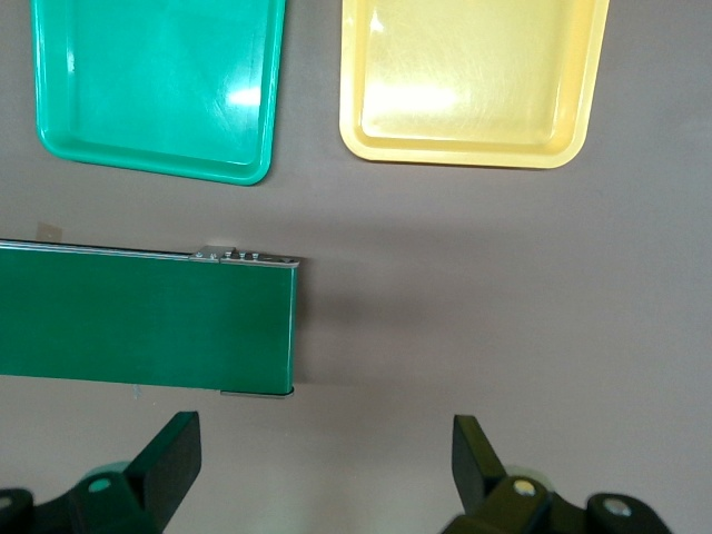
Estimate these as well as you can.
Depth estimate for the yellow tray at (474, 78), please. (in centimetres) 46.8
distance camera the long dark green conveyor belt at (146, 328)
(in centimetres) 46.7
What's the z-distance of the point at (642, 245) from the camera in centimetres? 51.6
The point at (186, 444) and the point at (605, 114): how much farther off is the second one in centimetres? 34.0
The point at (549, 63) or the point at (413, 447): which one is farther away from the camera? point at (413, 447)
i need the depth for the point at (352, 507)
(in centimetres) 61.1
